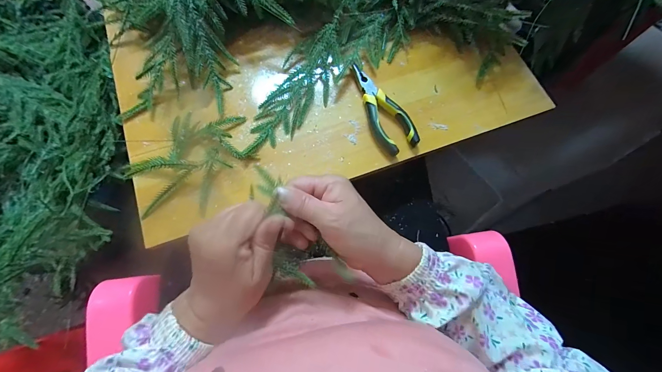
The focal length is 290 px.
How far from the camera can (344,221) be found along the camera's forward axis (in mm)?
225

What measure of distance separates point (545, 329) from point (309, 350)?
221 millimetres

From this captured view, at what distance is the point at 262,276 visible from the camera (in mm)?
230

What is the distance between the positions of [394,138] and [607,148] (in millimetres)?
1559

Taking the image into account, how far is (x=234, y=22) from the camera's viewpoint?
0.434 metres

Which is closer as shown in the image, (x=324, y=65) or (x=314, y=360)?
(x=314, y=360)

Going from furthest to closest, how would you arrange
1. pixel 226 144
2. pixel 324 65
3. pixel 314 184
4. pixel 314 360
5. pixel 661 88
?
1. pixel 661 88
2. pixel 324 65
3. pixel 226 144
4. pixel 314 184
5. pixel 314 360

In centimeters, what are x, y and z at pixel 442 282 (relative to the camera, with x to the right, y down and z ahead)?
(9.5, 8.3, 24.5)

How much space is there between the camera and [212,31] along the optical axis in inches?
15.17

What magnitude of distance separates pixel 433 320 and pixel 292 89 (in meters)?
0.328

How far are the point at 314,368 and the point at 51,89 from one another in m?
0.734

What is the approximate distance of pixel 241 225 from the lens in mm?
215

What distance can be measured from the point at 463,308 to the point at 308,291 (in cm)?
13.9

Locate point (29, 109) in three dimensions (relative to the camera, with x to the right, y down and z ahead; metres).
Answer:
(-0.559, -0.141, 0.530)

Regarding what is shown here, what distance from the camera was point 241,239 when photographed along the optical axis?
0.214 metres

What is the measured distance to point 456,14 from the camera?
0.426 metres

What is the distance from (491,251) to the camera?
0.352m

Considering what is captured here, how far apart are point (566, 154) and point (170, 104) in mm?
1935

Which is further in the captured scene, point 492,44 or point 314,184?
point 492,44

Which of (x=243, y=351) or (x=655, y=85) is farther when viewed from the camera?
(x=655, y=85)

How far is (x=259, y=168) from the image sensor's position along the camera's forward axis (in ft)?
1.218

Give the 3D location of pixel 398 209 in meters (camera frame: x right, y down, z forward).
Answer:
(0.101, 0.035, 0.424)

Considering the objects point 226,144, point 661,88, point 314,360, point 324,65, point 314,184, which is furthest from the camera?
point 661,88
